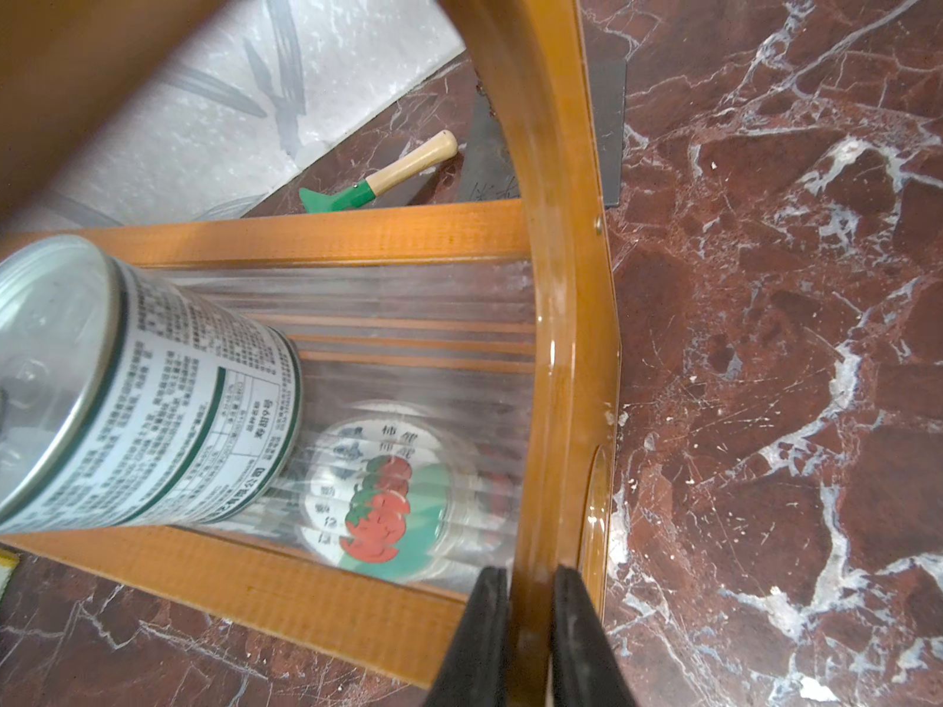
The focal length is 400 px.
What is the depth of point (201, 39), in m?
0.357
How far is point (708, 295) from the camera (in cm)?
27.7
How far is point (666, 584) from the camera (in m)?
0.234
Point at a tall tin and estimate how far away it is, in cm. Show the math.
Pixel: (137, 393)
Opposite edges: (138, 271), (138, 524)
Size in the image = 524 - 271 = 253 px
Actual size: about 6.8 cm
Distance from the camera = focal length * actual size / size in the image = 400 * 6.8 / 253 = 10.8 cm
